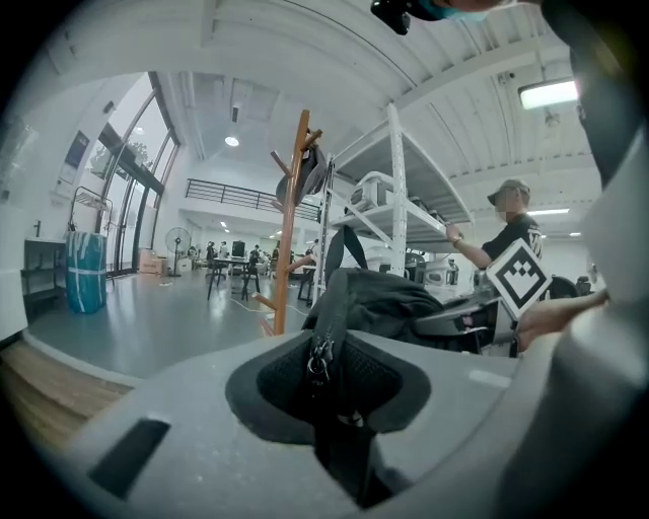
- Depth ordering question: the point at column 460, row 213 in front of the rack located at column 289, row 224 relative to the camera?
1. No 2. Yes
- 1
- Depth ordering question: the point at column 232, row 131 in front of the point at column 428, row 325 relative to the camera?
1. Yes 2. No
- 2
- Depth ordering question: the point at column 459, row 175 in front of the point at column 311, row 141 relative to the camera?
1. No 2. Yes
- 1
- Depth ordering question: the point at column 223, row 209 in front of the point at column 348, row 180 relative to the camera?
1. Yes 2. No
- 2
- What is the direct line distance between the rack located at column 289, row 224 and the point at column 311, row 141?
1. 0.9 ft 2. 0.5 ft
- 1
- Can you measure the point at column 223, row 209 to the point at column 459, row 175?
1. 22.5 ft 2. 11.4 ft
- 1
